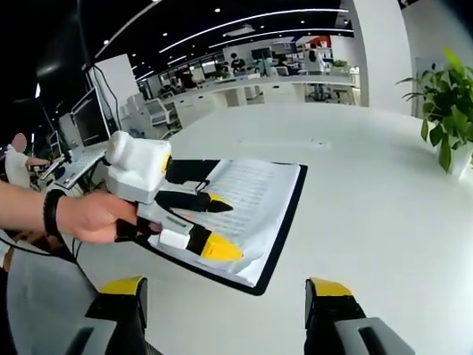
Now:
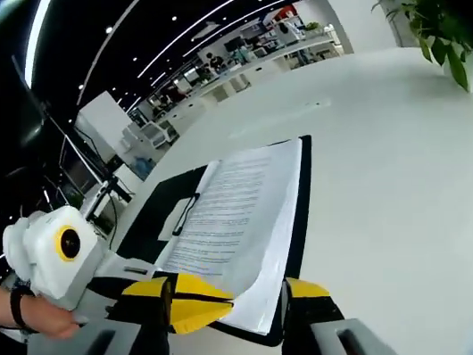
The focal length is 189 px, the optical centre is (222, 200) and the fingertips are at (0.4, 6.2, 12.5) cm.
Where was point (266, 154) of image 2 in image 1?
[270, 169]
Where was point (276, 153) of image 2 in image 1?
[278, 171]
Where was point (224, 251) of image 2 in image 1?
[233, 228]
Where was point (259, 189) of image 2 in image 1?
[262, 193]
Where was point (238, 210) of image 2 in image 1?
[245, 203]
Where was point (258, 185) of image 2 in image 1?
[262, 190]
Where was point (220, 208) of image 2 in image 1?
[230, 196]
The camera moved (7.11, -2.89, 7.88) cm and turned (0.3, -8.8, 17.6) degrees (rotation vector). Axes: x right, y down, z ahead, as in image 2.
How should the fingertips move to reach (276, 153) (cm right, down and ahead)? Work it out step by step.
Same point in image 1: (278, 171)
Lens distortion: small
With the camera's turn undone = (278, 171) rotated by (-0.3, 8.8, -17.6) degrees = (299, 149)
Disparity in x = 299 − 276 = 23 px
Pixels from centre = 299 − 222 = 77 px
Depth = (focal length × move right − pixels from centre × move ahead) / disparity = (189 × 7.11 − 77 × 7.88) / 23 = (1343.79 − 606.76) / 23 = 737.03 / 23 = 32.0 cm
Right of the camera ≈ 9.6 cm
Down from the camera ≈ -8.3 cm
Offset = (right, down, depth) − fingertips = (9.6, -8.3, 32.0) − (0.4, 6.2, 12.5) = (9.2, -14.5, 19.5) cm
Would closing now pinch that exact spot? no
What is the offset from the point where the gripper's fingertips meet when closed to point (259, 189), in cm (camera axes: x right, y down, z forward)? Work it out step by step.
Same point in image 1: (262, 193)
Lens distortion: small
With the camera's turn undone = (262, 193) rotated by (-0.3, 8.8, -17.6) degrees = (289, 177)
Disparity in x = 289 − 259 = 30 px
Pixels from centre = 289 − 222 = 67 px
Depth = (focal length × move right − pixels from centre × move ahead) / disparity = (189 × 7.11 − 67 × 7.88) / 30 = (1343.79 − 527.96) / 30 = 815.83 / 30 = 27.2 cm
Right of the camera = (x − centre x) × depth / focal length = (259 − 222) × 27.2 / 189 = 5.3 cm
Down from the camera = (y − centre y) × depth / focal length = (189 − 200) × 27.2 / 189 = -1.6 cm
Offset = (right, down, depth) − fingertips = (5.3, -1.6, 27.2) − (0.4, 6.2, 12.5) = (4.9, -7.8, 14.7) cm
Would closing now pinch that exact spot? no
